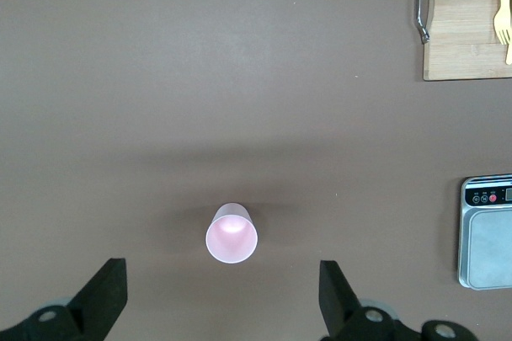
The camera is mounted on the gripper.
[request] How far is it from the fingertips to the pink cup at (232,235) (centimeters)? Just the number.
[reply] 39.2
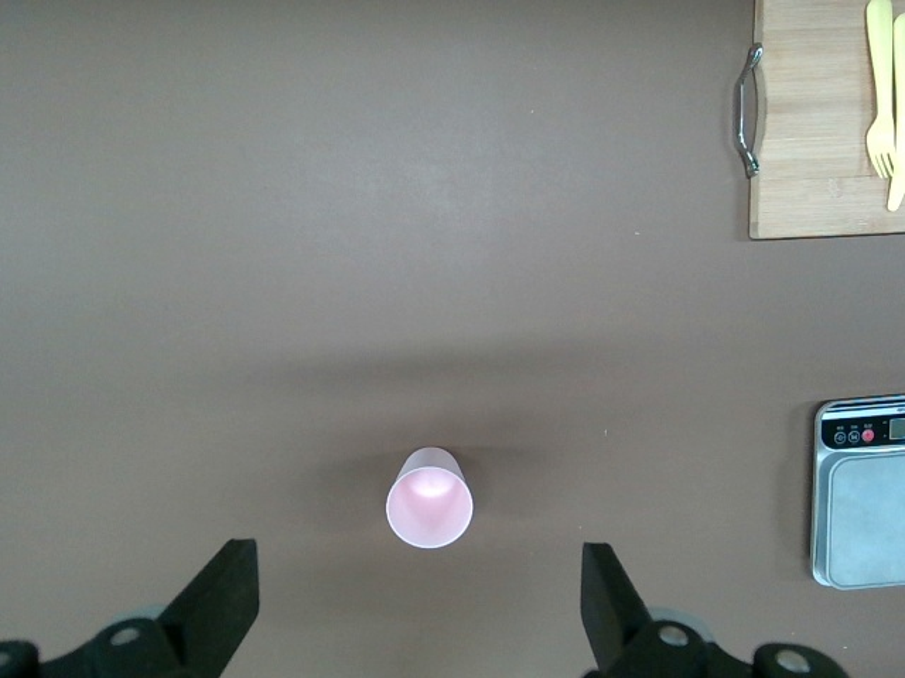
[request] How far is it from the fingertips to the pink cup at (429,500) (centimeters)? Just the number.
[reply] 39.3
